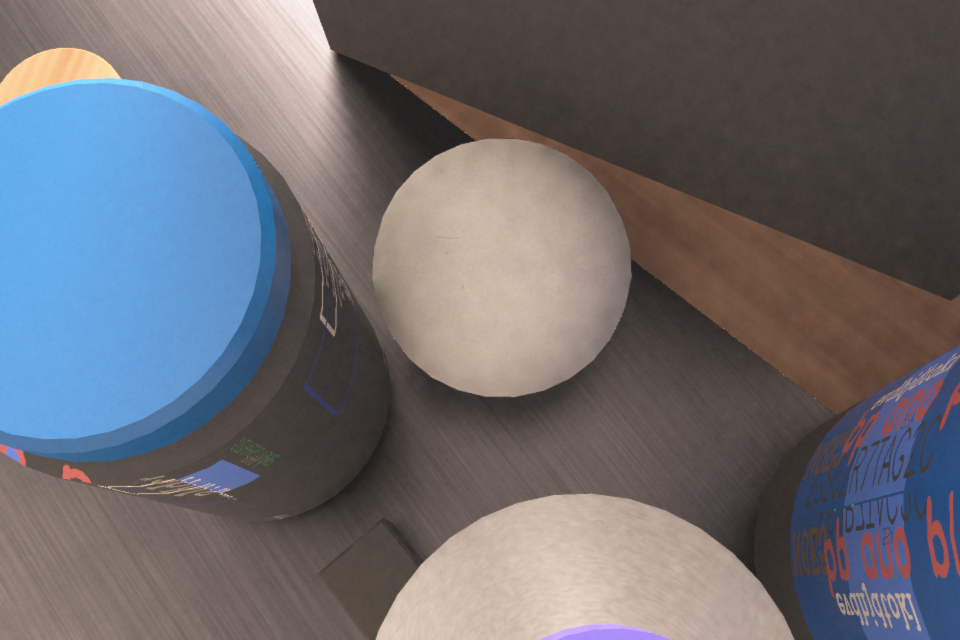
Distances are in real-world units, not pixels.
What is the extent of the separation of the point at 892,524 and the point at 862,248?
0.435 feet

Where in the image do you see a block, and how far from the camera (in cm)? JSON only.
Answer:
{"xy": [371, 575], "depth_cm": 25.9}

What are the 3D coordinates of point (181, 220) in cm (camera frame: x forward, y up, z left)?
(17.0, 1.6, 4.9)

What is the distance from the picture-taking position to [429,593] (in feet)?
0.469

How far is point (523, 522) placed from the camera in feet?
0.480

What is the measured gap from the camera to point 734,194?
29.0cm

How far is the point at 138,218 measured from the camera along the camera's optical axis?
0.170 m

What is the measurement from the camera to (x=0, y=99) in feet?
0.796

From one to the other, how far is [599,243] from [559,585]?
0.128 m

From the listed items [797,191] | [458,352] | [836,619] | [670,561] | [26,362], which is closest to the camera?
[670,561]

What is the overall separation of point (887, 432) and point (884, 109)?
7.5 cm

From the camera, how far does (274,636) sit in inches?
10.93

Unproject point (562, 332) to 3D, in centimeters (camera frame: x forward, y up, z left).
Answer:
(24.1, -0.3, -1.9)

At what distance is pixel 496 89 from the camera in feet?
0.970

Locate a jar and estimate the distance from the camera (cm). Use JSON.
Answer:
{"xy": [173, 311], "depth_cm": 16.6}

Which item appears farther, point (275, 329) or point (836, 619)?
point (836, 619)

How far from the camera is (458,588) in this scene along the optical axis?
138 mm

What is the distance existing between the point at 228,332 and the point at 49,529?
0.519 ft

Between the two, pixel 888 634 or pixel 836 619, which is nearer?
pixel 888 634
